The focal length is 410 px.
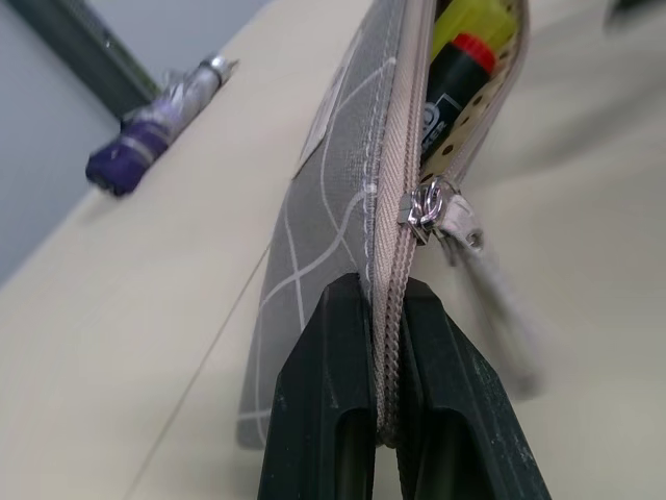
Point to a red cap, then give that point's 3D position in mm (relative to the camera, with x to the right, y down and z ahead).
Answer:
[474,53], at (48, -67, 138)

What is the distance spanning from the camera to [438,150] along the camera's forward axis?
5.40 inches

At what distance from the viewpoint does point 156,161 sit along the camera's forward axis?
487mm

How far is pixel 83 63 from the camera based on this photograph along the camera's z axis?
795mm

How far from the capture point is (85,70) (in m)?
0.804

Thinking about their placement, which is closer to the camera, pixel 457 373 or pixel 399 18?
pixel 457 373

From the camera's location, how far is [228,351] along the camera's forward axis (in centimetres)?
20.7

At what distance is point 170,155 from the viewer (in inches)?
18.80

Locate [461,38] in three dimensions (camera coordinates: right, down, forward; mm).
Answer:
(44, -74, 140)

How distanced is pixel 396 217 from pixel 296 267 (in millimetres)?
72

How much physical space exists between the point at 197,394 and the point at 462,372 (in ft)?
0.547

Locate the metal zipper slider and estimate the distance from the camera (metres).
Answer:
(427,203), 0.079 metres

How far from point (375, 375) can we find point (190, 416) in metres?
0.151

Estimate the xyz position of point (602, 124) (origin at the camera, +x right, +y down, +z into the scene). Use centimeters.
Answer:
(12.1, -5.7, 18.3)

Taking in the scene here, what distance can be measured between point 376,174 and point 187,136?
45.3 centimetres

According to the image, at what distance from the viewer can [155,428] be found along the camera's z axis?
19.7 cm

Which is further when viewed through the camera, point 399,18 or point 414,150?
point 399,18

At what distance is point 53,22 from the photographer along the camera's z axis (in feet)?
2.453

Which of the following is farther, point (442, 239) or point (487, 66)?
point (487, 66)
